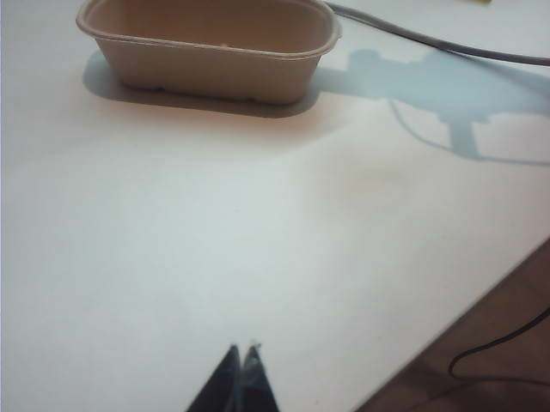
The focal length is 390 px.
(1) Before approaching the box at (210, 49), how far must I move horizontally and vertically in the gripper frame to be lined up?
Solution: left: 4.1 cm; up: 4.5 cm
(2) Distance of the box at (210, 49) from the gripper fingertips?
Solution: 22.4 cm
